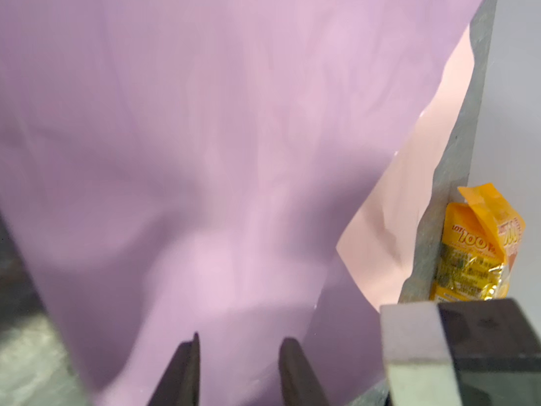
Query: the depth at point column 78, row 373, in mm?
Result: 108 millimetres.
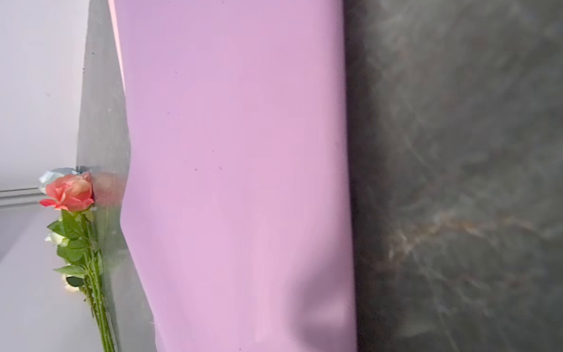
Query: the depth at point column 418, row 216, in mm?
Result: 76 millimetres.
